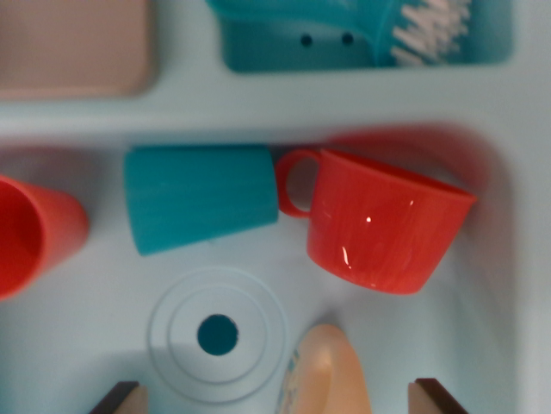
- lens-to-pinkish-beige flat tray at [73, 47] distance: 14.2 centimeters
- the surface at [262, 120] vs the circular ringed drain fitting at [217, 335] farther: the circular ringed drain fitting at [217, 335]
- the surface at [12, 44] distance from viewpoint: 14.1 centimeters
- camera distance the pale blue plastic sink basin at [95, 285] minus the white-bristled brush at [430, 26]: 4.9 centimeters
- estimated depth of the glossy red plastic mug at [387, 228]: 17.7 centimeters
